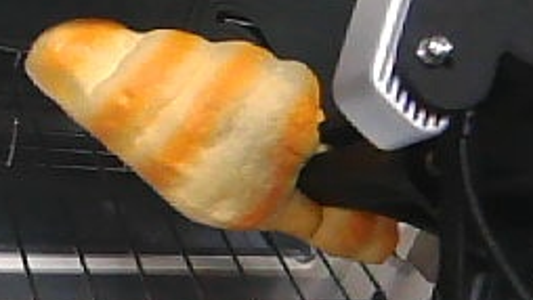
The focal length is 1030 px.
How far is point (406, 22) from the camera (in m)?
0.235
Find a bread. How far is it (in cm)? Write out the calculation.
Location: (210, 120)
Opposite edges: (195, 220), (237, 42)
Span in the image = √((237 − 195)² + (220 − 42)²) = 183 px
True span ≈ 6.6 cm
Depth = focal length × true span / span in the image = 1030 × 6.6 / 183 = 37.1 cm
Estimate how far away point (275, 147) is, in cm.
35.3
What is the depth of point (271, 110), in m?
0.354
